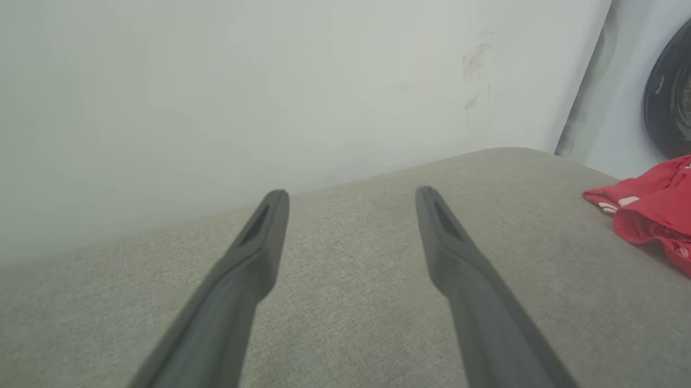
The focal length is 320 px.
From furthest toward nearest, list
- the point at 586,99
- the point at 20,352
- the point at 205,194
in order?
the point at 586,99 → the point at 205,194 → the point at 20,352

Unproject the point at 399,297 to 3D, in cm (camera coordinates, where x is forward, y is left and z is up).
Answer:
(22.0, -3.7, -7.0)

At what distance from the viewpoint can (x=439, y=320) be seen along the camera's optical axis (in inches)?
8.03

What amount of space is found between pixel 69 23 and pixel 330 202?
317 mm

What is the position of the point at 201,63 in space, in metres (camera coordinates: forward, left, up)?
(0.392, 0.176, 0.160)

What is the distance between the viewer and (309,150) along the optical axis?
0.526 m

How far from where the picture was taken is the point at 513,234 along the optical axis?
286mm

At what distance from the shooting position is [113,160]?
395 mm

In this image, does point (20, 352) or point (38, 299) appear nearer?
point (20, 352)

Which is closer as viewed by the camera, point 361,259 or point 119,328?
point 119,328

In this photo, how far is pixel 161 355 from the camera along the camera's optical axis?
60mm

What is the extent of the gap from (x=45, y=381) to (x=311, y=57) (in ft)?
1.395

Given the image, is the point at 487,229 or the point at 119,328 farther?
the point at 487,229

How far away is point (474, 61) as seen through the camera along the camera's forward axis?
2.075ft

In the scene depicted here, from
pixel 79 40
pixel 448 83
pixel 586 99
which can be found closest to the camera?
pixel 79 40

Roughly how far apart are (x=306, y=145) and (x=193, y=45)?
0.679 ft

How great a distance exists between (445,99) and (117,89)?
54.4cm

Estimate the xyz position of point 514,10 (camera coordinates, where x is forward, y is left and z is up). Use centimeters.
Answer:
(63.0, -35.9, 39.2)

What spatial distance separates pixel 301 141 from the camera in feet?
1.682

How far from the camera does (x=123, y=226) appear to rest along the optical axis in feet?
1.429

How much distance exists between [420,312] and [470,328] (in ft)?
0.507

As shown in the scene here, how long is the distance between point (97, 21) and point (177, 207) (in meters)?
0.238

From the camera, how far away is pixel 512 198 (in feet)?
1.128
